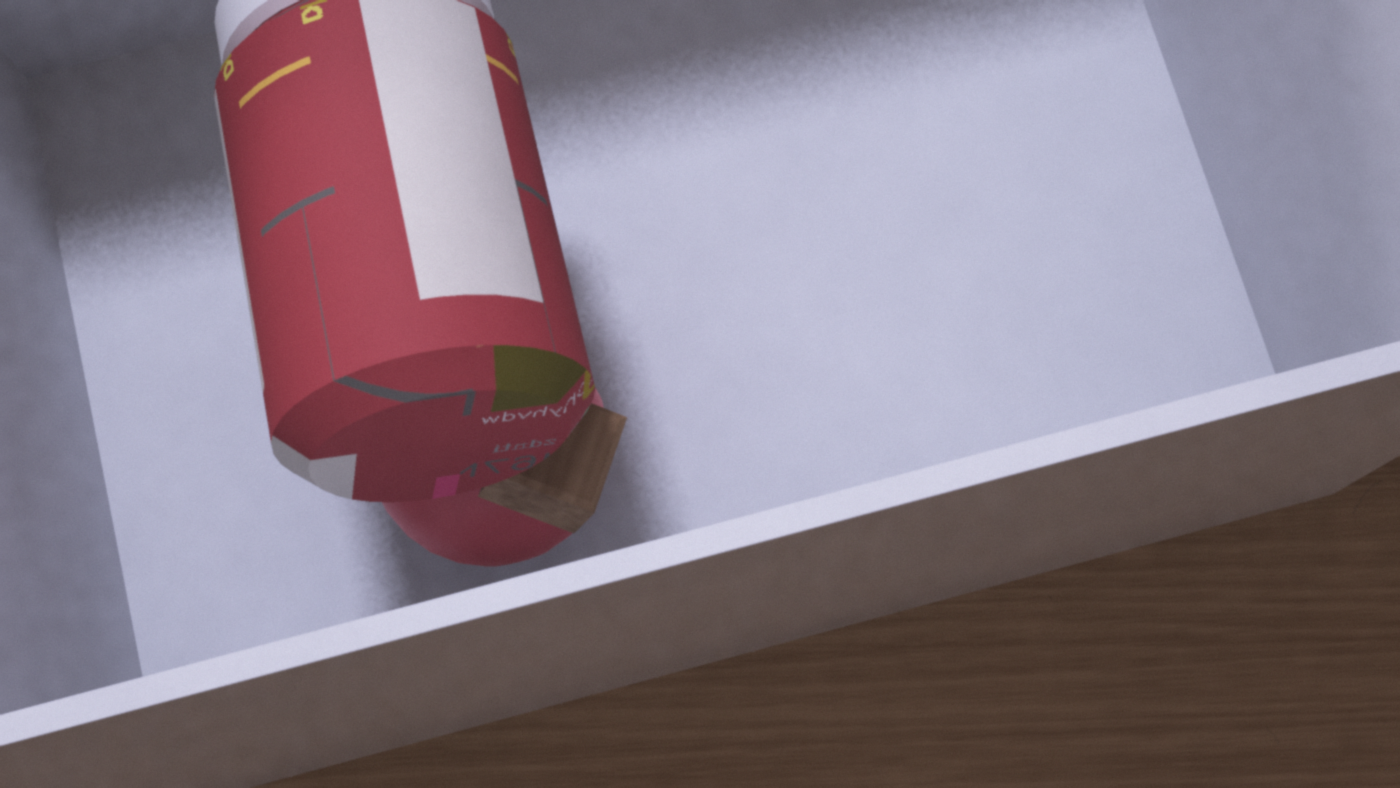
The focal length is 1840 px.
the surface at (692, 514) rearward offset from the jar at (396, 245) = 125 mm
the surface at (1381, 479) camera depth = 459 mm
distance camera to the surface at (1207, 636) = 450 mm
